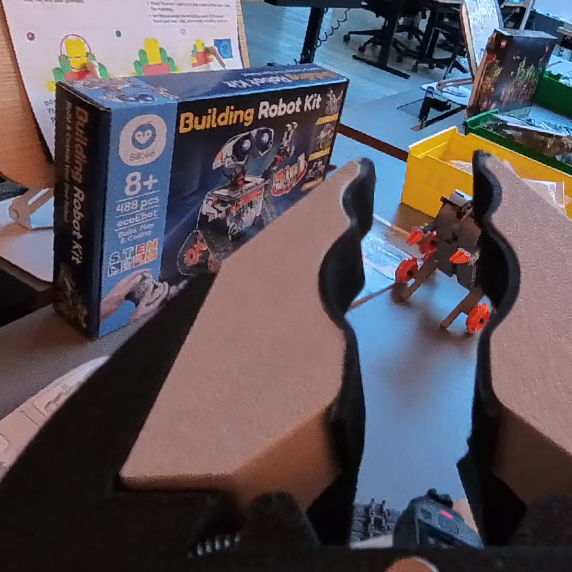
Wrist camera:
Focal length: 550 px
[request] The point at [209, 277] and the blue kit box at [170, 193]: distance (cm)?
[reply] 44.2
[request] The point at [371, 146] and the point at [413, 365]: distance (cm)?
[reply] 69.8
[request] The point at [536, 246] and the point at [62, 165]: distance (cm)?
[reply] 46.2
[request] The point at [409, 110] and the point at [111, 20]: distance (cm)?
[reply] 100.1
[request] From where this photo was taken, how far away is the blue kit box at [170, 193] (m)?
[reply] 0.527
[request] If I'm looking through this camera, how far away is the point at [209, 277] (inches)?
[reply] 4.0
